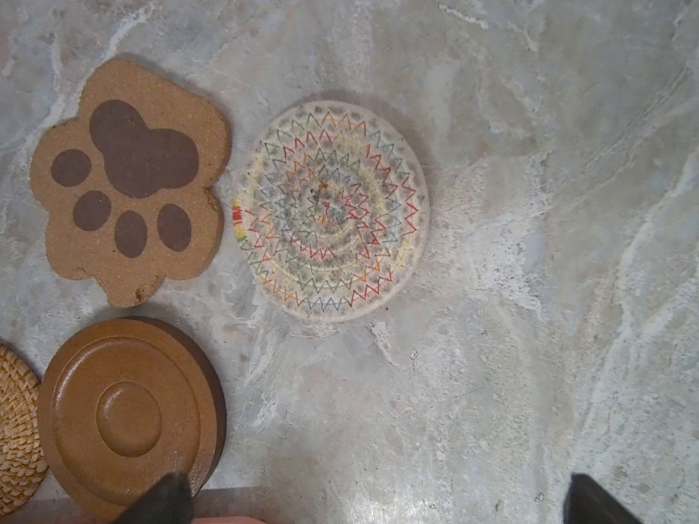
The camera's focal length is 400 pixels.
If a wipe transition reveals the image starting from the left edge, is the gripper revealed before or after the wooden disc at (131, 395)?
A) before
B) after

B

To tow the paw coaster at (127, 165) toward the nearer side edge of the picture, do you pull it right?
A) yes
B) no

B

If you cut the photo in half but wanted to keep the wooden disc, which half would you keep, left or right?
A) left
B) right

A

